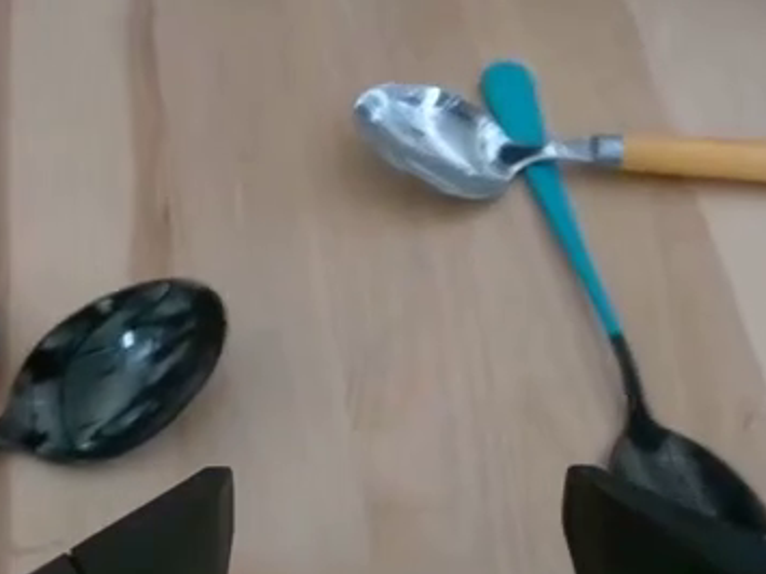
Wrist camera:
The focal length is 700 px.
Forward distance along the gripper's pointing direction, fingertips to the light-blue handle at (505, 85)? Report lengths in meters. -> 0.175 meters
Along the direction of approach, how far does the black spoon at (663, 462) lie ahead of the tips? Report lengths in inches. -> 3.1 inches
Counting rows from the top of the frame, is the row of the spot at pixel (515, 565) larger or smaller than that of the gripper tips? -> larger
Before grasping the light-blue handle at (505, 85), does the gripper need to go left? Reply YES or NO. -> NO
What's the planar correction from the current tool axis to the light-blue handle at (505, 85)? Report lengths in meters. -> right 0.052 meters; up 0.064 meters
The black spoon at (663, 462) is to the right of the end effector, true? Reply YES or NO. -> YES
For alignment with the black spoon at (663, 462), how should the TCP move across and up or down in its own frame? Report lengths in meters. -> right 0.084 meters; down 0.038 meters
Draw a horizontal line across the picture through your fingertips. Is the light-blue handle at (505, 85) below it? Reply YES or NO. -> NO
